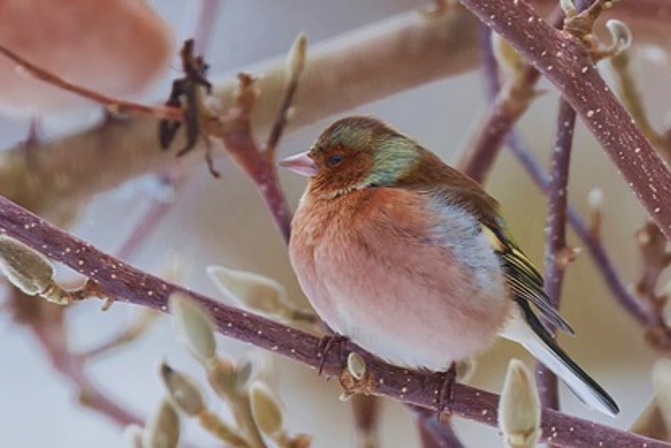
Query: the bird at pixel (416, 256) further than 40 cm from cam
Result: Yes
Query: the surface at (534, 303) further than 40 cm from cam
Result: Yes
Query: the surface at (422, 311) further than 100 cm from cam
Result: No
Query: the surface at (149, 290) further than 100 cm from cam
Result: No
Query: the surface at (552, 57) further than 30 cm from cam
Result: Yes
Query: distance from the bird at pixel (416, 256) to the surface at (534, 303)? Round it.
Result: About 4 cm
